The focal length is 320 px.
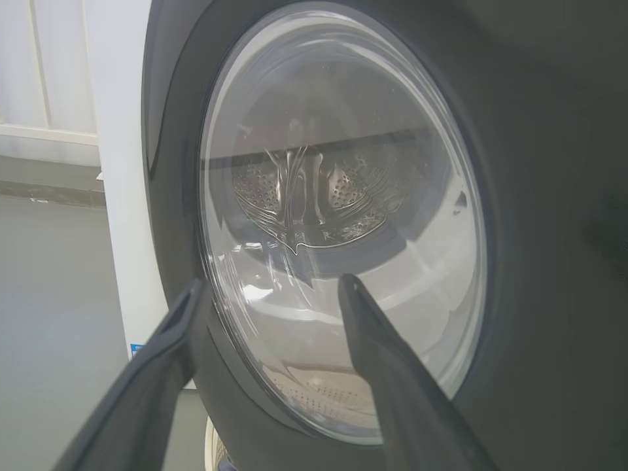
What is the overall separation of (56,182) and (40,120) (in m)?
0.213

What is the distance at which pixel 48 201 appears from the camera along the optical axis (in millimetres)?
1030

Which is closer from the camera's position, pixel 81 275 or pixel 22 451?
pixel 22 451

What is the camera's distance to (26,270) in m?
0.761

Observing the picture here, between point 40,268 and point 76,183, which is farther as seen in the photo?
point 76,183

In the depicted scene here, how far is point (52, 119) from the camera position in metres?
0.976

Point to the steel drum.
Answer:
[310, 196]

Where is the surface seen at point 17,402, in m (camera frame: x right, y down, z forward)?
(-0.510, 0.291, 0.504)

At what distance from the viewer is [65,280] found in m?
0.766

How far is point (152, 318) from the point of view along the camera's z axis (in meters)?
0.489

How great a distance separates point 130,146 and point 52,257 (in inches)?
27.99

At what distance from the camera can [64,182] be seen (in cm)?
103.2

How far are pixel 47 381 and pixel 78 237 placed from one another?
0.503m

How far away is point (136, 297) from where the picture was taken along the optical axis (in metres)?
0.469

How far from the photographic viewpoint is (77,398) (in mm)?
537

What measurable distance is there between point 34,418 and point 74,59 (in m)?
0.977

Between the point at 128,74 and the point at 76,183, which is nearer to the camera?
the point at 128,74

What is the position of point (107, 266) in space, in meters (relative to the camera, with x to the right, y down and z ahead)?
(-0.556, 0.085, 0.828)
